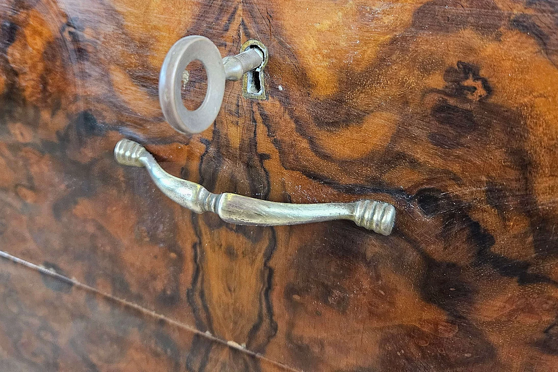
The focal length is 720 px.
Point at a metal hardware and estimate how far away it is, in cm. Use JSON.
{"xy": [253, 205], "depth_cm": 26.5}
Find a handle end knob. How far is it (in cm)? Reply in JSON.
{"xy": [375, 216], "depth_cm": 25.1}
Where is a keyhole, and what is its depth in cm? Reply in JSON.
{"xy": [255, 74], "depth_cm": 26.8}
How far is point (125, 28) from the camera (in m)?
0.287
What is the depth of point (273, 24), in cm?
25.8
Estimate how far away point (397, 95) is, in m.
0.244
